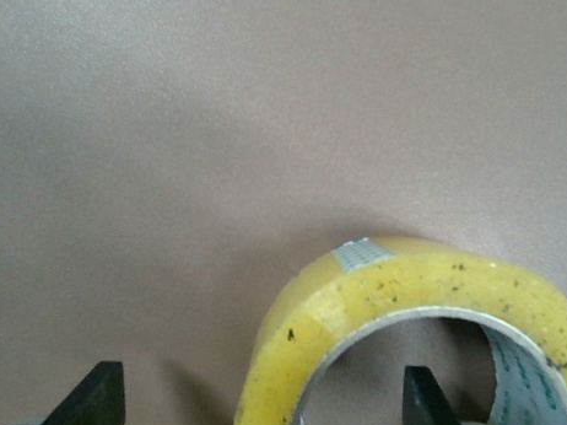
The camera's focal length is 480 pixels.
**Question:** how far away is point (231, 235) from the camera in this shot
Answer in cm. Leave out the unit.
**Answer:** 17.0

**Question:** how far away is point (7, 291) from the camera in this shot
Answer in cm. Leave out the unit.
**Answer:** 17.3

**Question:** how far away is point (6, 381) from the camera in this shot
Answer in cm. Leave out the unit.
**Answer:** 17.4

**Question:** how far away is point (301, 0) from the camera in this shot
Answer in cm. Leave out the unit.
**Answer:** 16.7

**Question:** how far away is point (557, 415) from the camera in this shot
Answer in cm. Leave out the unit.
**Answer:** 13.2

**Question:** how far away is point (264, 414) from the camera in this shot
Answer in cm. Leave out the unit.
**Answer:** 12.3

